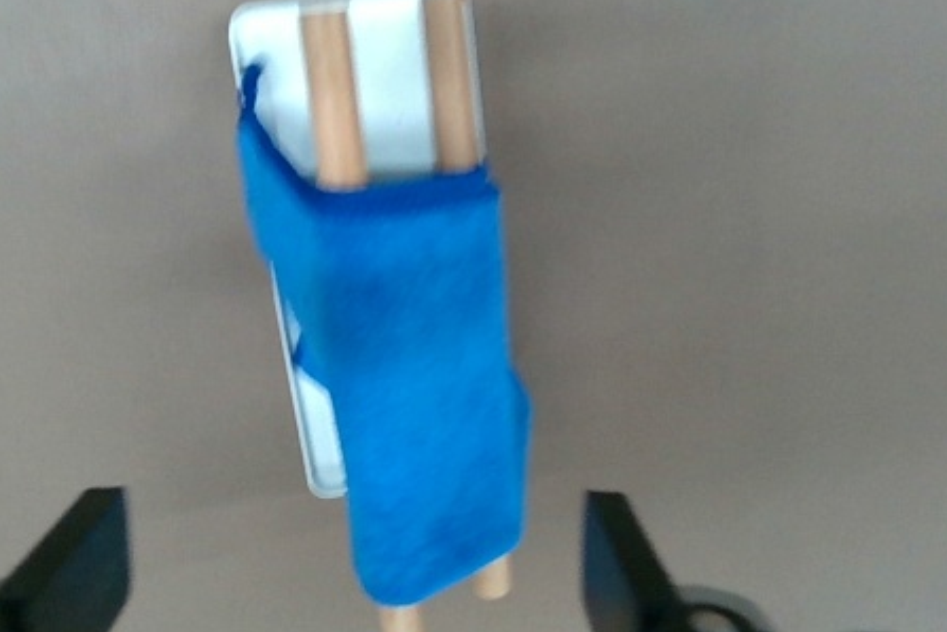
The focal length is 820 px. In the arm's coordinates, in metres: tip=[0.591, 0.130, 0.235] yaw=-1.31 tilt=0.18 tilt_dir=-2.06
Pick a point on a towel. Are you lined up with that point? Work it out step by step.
Towel: pixel (401, 357)
Going straight down, the gripper lands at: (330, 351)
Offset right in the picture ≈ 0.024 m
Offset up in the picture ≈ -0.003 m
Picture right, in the arm's axes = (cos(yaw), sin(yaw)) = (cos(-1.31), sin(-1.31)) = (0.258, -0.966)
Picture up, in the arm's axes = (-sin(yaw), cos(yaw)) = (0.966, 0.258)
Move = offset right × picture right + offset up × picture up = 0.024 × (0.258, -0.966) + (-0.003) × (0.966, 0.258) = (0.003, -0.024) m
New position = tip + move = (0.591, 0.130) + (0.003, -0.024) = (0.594, 0.106) m
Distance to move = √(0.003² + (-0.024)²) = 0.024 m
Lined up (within 0.02 m)? 0.024 ≥ 0.02, so no
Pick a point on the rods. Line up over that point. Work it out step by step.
Rods: pixel (333, 109)
Going straight down, the gripper lands at: (330, 351)
Offset right in the picture ≈ 0.003 m
Offset up in the picture ≈ 0.081 m
Picture right, in the arm's axes = (cos(yaw), sin(yaw)) = (cos(-1.31), sin(-1.31)) = (0.258, -0.966)
Picture up, in the arm's axes = (-sin(yaw), cos(yaw)) = (0.966, 0.258)
Move = offset right × picture right + offset up × picture up = 0.003 × (0.258, -0.966) + 0.081 × (0.966, 0.258) = (0.079, 0.018) m
New position = tip + move = (0.591, 0.130) + (0.079, 0.018) = (0.670, 0.148) m
Distance to move = √(0.079² + 0.018²) = 0.081 m
Already lined up (within 0.02 m)? 0.081 ≥ 0.02, so no
